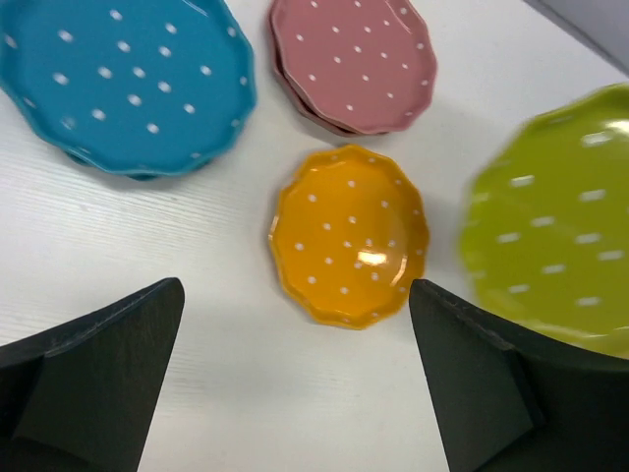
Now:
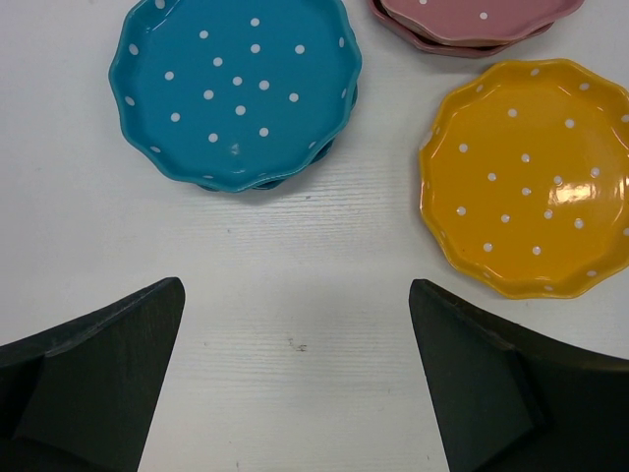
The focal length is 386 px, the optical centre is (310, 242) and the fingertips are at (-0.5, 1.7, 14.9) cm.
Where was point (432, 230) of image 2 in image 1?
[274, 256]
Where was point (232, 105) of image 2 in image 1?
[127, 92]
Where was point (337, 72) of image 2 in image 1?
[233, 103]
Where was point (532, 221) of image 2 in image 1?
[345, 267]
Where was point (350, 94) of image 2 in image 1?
[240, 126]
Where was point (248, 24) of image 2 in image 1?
[163, 27]
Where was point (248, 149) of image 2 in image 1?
[132, 138]
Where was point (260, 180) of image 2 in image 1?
[139, 171]
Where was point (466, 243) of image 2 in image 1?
[296, 273]
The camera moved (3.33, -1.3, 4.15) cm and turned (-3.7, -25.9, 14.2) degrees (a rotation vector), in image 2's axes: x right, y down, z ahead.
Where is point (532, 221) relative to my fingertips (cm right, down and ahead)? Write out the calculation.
Same point in image 1: (345, 267)
Lens distortion: small, but the shift is too small to rely on once the turn is undone
Estimated depth ≈ 31.6 cm
Right of the camera ≈ 18.4 cm
Down from the camera ≈ -1.7 cm
From the fingertips = (right, down, depth) − fingertips = (18.4, -1.7, 31.6) − (-0.5, 1.7, 14.9) = (18.9, -3.4, 16.7) cm
Between the fingers? no
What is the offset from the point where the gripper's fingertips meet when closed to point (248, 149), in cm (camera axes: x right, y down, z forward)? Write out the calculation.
Same point in image 1: (132, 138)
Lens distortion: small
Corrected for the turn = (132, 138) rotated by (3.7, 25.9, -14.2) degrees = (294, 146)
Parallax in x = 294 − 248 = 46 px
Pixels from centre = 294 − 310 = -16 px
Depth = (focal length × move right − pixels from centre × move ahead) / parallax = (386 × 3.33 − (-16) × 4.15) / 46 = (1285.38 − (-66.4)) / 46 = 1351.78 / 46 = 29.4 cm
Right of the camera = (x − centre x) × depth / focal length = (248 − 310) × 29.4 / 386 = -4.7 cm
Down from the camera = (y − centre y) × depth / focal length = (149 − 242) × 29.4 / 386 = -7.1 cm
From the fingertips = (right, down, depth) − fingertips = (-4.7, -7.1, 29.4) − (-0.5, 1.7, 14.9) = (-4.2, -8.8, 14.5) cm
Between the fingers? no
